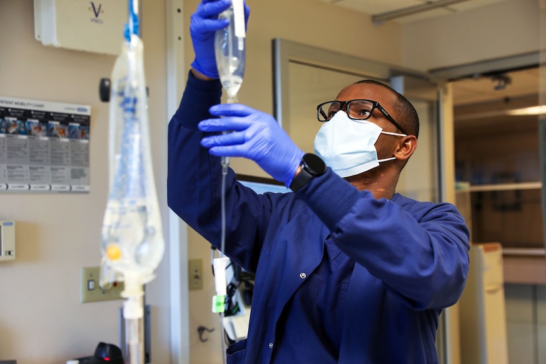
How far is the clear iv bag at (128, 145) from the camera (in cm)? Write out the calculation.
Endpoints: (131, 34), (123, 281)
Real span: about 27.5 cm
Span in pixels = sqrt((131 - 123)^2 + (281 - 34)^2) = 247 px
Focal length: about 570 px
Depth = focal length * real span / span in pixels = 570 * 27.5 / 247 = 63.5 cm
